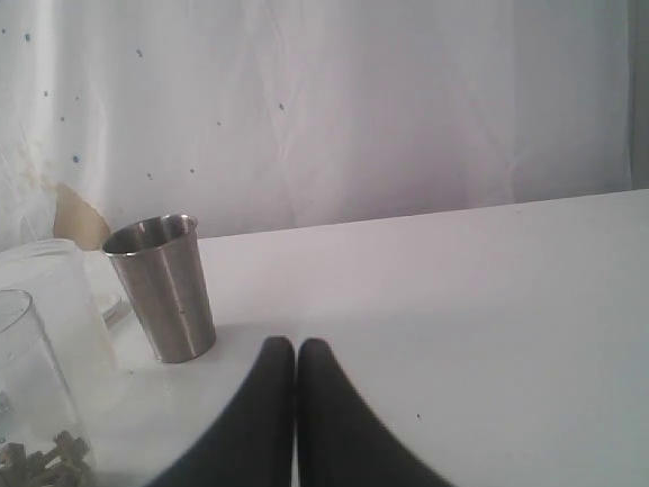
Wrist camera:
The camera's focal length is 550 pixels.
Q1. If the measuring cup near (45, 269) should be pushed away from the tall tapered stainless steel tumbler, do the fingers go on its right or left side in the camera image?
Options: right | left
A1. right

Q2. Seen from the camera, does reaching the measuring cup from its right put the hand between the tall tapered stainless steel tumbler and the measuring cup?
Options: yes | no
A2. yes

